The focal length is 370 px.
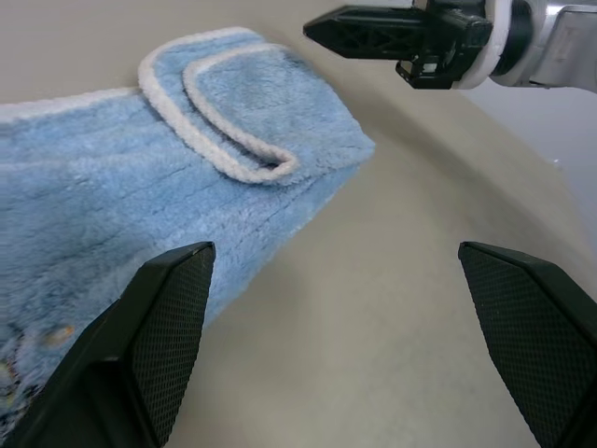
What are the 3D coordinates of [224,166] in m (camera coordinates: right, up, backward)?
(-0.036, 0.028, -0.179)

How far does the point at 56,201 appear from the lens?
12.6 cm

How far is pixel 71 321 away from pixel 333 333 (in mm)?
119

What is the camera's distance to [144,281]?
72 mm

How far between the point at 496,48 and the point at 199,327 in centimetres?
23.2

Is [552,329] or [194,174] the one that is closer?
[552,329]

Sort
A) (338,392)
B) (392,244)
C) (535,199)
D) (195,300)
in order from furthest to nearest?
(535,199) > (392,244) > (338,392) > (195,300)

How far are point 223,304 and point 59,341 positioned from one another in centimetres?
6.0

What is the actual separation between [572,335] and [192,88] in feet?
0.66

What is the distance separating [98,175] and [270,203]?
78 millimetres

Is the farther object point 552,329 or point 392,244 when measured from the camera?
point 392,244

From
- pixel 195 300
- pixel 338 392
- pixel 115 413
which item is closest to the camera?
pixel 115 413

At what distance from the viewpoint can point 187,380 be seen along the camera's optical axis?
81 millimetres

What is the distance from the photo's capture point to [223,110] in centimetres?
20.8

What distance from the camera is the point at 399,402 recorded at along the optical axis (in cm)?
18.4

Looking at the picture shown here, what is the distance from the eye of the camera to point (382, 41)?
0.23m

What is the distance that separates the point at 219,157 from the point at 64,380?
13.8 centimetres

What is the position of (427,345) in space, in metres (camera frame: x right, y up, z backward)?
(0.077, -0.072, -0.217)

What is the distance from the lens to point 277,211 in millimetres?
186

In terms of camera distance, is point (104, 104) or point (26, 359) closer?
point (26, 359)

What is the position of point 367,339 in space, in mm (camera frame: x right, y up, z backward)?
(37, -61, -198)

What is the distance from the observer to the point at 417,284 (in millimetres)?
247

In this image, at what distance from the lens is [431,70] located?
23.4 centimetres
